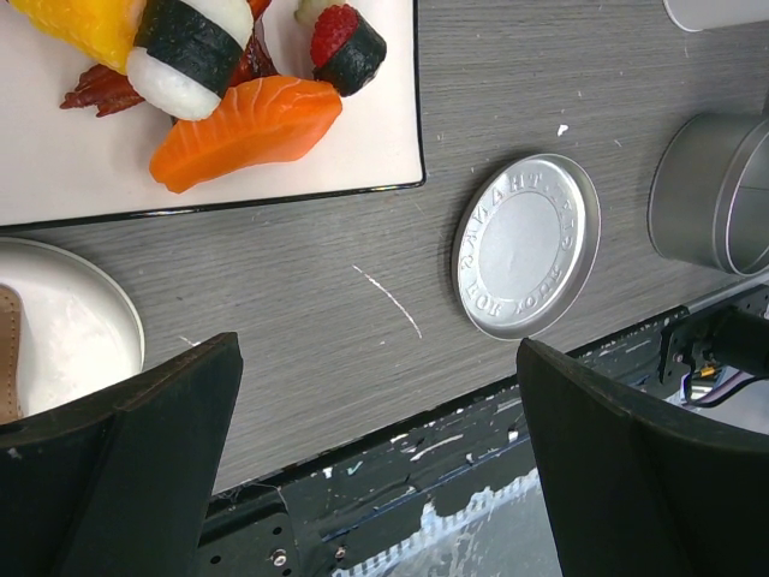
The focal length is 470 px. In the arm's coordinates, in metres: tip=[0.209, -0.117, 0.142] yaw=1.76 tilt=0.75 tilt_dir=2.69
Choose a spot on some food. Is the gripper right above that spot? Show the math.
Food: at (270, 119)
Where the gripper would land: (263, 257)
Gap right in the picture ≈ -0.009 m
Gap up in the picture ≈ 0.069 m
Picture right, in the arm's axes = (cos(yaw), sin(yaw)) = (cos(1.76), sin(1.76)) = (-0.188, 0.982)
Picture up, in the arm's axes = (-sin(yaw), cos(yaw)) = (-0.982, -0.188)
Move = gap right × picture right + gap up × picture up = -0.009 × (-0.188, 0.982) + 0.069 × (-0.982, -0.188) = (-0.066, -0.022) m
Goal = tip + move = (0.209, -0.117) + (-0.066, -0.022) = (0.143, -0.139) m
Distance to move = √((-0.066)² + (-0.022)²) = 0.070 m
Lined up (within 0.02 m)? 0.070 ≥ 0.02, so no
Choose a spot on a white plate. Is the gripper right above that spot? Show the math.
White plate: at (81, 348)
Where the gripper would land: (263, 257)
Gap right in the picture ≈ -0.090 m
Gap up in the picture ≈ -0.028 m
Picture right, in the arm's axes = (cos(yaw), sin(yaw)) = (cos(1.76), sin(1.76)) = (-0.188, 0.982)
Picture up, in the arm's axes = (-sin(yaw), cos(yaw)) = (-0.982, -0.188)
Move = gap right × picture right + gap up × picture up = -0.090 × (-0.188, 0.982) + (-0.028) × (-0.982, -0.188) = (0.044, -0.083) m
Goal = tip + move = (0.209, -0.117) + (0.044, -0.083) = (0.253, -0.200) m
Distance to move = √(0.044² + (-0.083)²) = 0.094 m
Lined up (within 0.02 m)? 0.094 ≥ 0.02, so no
